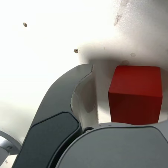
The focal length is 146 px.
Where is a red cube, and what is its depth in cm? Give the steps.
Position in the image: (136, 94)
Edge pixels: (108, 94), (162, 96)
Size in pixels = sqrt((162 - 108)^2 + (96 - 94)^2) = 54 px
Real size: about 3.8 cm
Distance = focal length * real size / size in pixels = 146 * 3.8 / 54 = 10.3 cm
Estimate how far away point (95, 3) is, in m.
0.114
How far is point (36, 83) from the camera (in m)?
0.198
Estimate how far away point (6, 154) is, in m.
0.363
